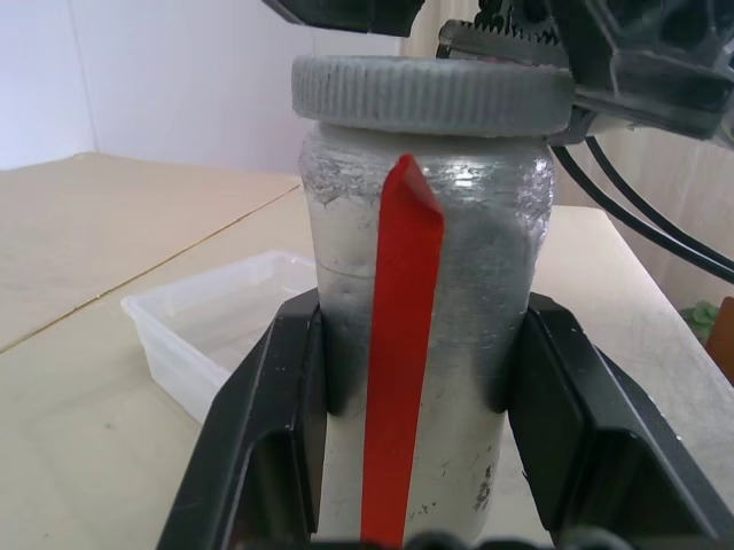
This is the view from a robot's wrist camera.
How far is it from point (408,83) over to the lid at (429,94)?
It's about 0.3 cm.
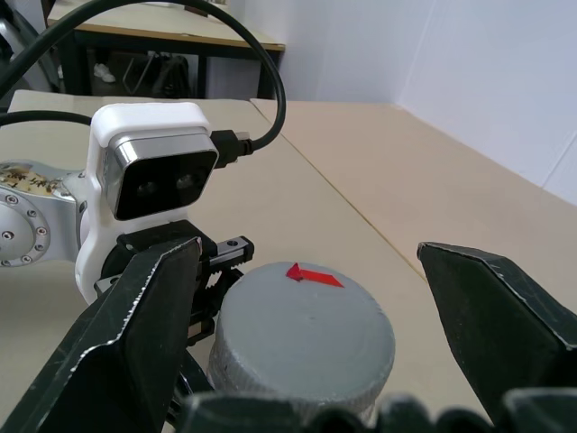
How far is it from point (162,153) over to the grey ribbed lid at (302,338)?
It's about 8.5 cm.
